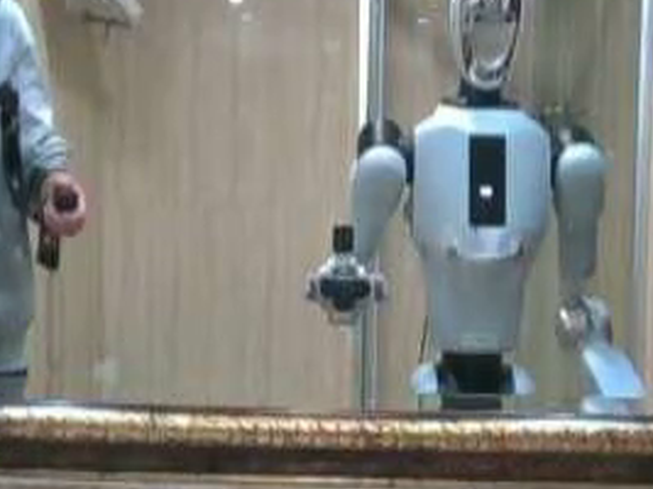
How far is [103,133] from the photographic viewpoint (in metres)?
2.116

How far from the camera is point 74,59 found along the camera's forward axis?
2127 millimetres

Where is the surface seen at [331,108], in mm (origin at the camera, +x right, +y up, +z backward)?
(19, 266, -2123)

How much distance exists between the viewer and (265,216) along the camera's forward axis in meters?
2.100

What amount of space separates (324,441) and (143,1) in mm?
2097

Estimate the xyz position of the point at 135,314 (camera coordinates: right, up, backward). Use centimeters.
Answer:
(-48.9, -13.9, -208.1)

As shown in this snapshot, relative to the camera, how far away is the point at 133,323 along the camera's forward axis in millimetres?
2079

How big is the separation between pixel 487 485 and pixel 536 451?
5.1 cm

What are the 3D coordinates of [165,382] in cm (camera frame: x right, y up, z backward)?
(-41.1, -27.1, -206.7)

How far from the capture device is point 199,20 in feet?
8.409

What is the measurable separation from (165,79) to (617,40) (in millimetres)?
1238

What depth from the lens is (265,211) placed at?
2102mm

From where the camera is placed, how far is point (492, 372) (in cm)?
126.7

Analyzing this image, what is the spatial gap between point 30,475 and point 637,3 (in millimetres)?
1976

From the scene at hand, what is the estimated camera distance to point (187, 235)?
2.096m

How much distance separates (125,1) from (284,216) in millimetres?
687

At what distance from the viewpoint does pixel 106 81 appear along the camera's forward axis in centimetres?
212.7
